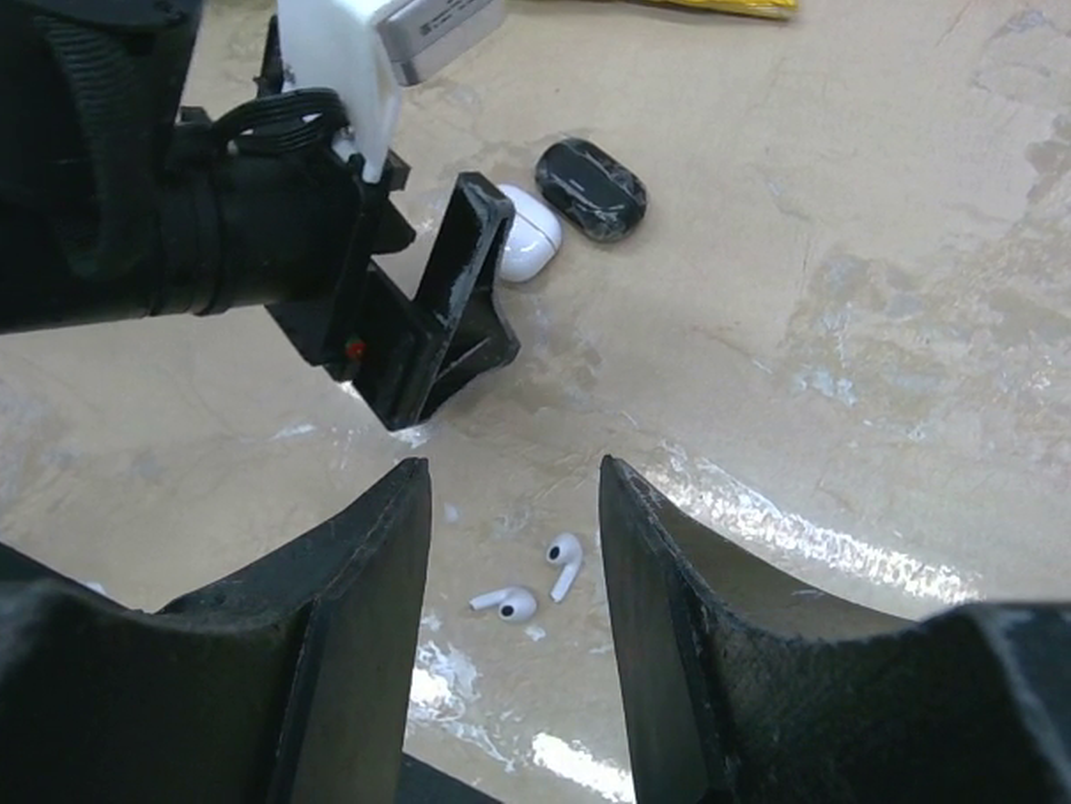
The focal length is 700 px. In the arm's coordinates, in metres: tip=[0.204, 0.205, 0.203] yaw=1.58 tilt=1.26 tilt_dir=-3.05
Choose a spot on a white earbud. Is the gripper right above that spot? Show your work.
White earbud: pixel (565, 551)
Going straight down, the gripper lands at: (609, 576)
Gap right in the picture ≈ -0.018 m
Gap up in the picture ≈ 0.009 m
Picture right, in the arm's axes = (cos(yaw), sin(yaw)) = (cos(1.58), sin(1.58)) = (-0.009, 1.000)
Picture up, in the arm's axes = (-sin(yaw), cos(yaw)) = (-1.000, -0.009)
Move = gap right × picture right + gap up × picture up = -0.018 × (-0.009, 1.000) + 0.009 × (-1.000, -0.009) = (-0.009, -0.018) m
New position = tip + move = (0.204, 0.205) + (-0.009, -0.018) = (0.195, 0.187) m
Distance to move = √((-0.009)² + (-0.018)²) = 0.02012 m
Lined up (within 0.02 m)? 0.02012 ≥ 0.02, so no
